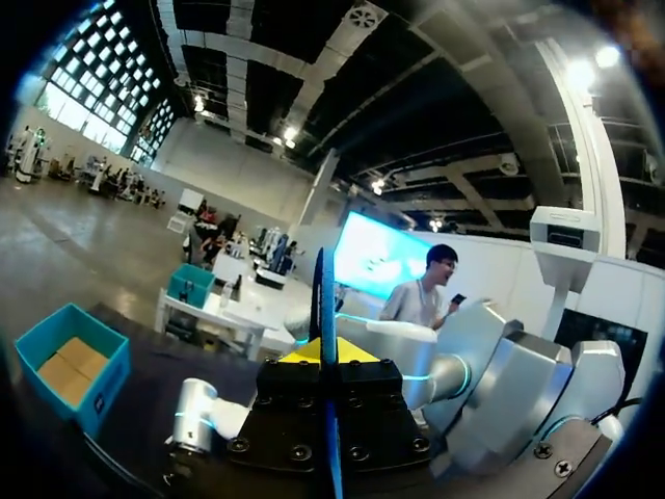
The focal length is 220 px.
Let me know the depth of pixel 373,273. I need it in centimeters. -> 197.6
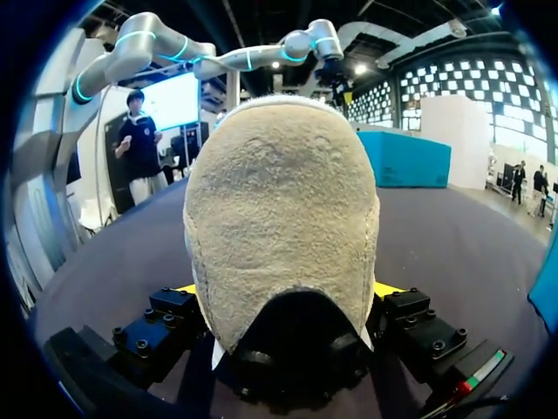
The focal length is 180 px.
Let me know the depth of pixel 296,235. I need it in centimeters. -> 5.2
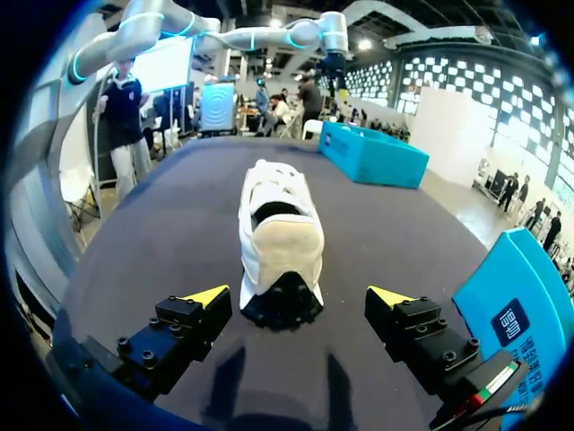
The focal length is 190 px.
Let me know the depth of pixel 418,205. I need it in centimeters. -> 48.3
